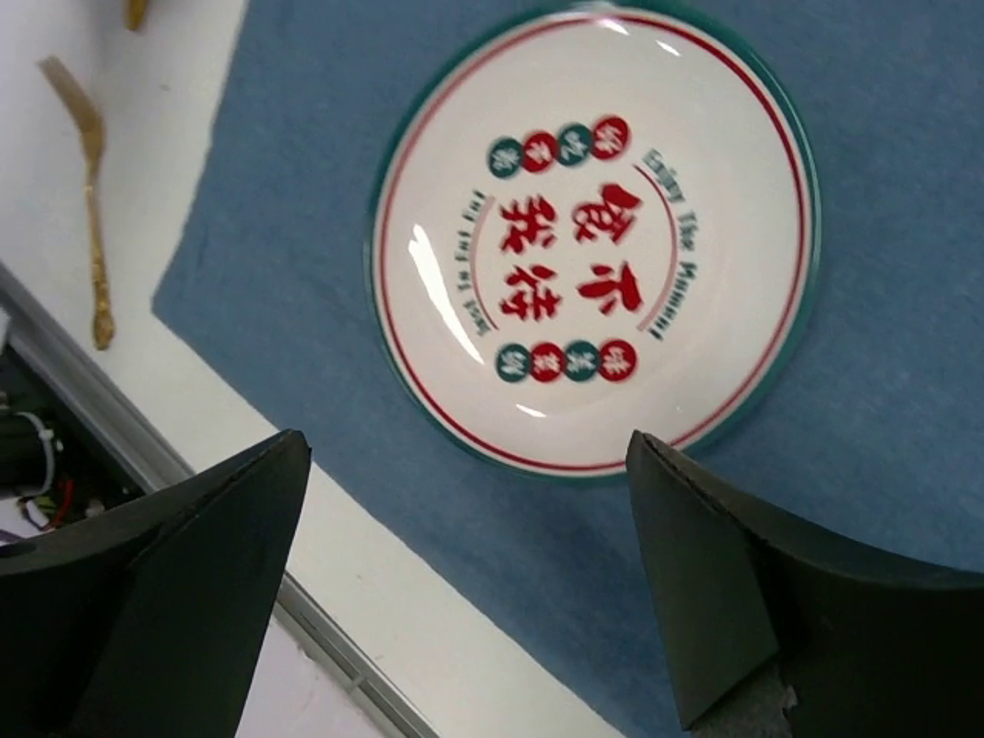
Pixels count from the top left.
### The gripper needs to line up with the blue cloth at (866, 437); what side-to-side move does that take? Use a full sentence.
In the left-right direction, the blue cloth is displaced from the claw by 14.4 cm right.

### How much left-right adjustment before the fingers are lined up with the plate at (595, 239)? Use a full sentence.
The horizontal offset in the image from the tool tip to the plate is 5.0 cm right.

### if the hand moves 20 cm straight ahead, does it still fall short of the plate
nope

### How much does the wrist need to advance for the fingertips to be even with the blue cloth? Use a full sentence.
The axial distance from the jaws to the blue cloth is 4.1 cm.

